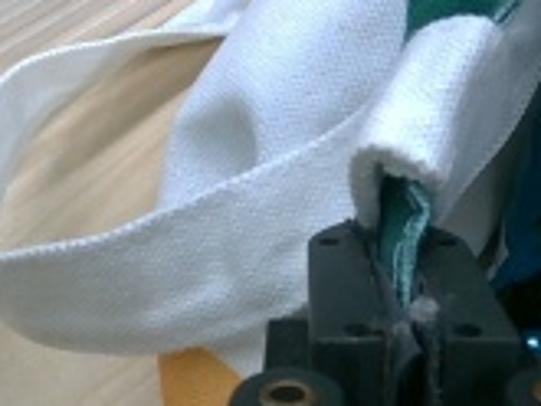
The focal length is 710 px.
> How distant is point [109, 201] from point [290, 299]?
1) 9 cm
2) 19 cm
1)
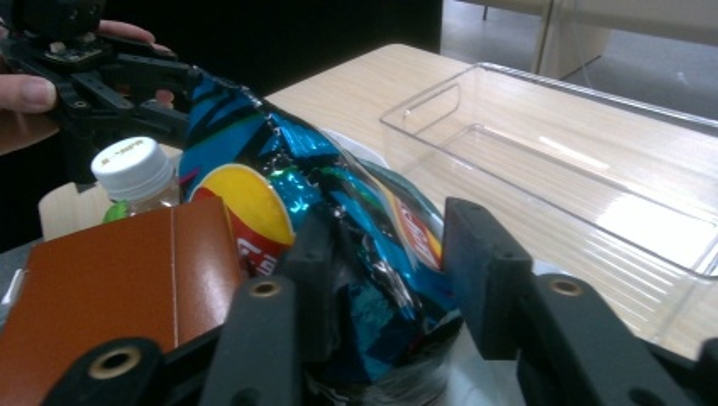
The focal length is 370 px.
> How distant is point [297, 263] from point [85, 146]?
1) 27 cm
2) 38 cm
3) 19 cm
1)
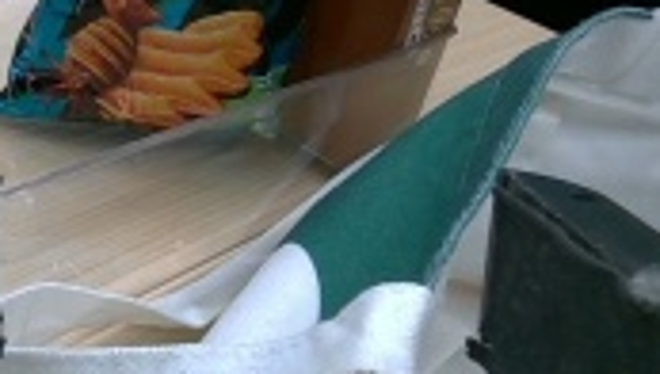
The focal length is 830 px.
> How distant is point [642, 43] from point [234, 97]?
1) 31 cm
2) 18 cm
2)
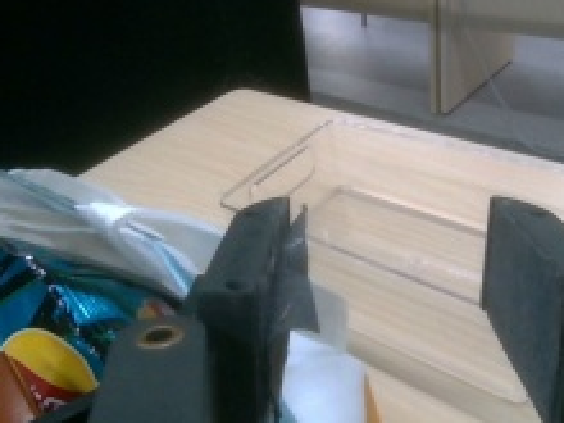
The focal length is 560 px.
> How distant is point [311, 142] from point [434, 321]?
1) 66 cm
2) 36 cm
3) 120 cm
4) 20 cm
4)
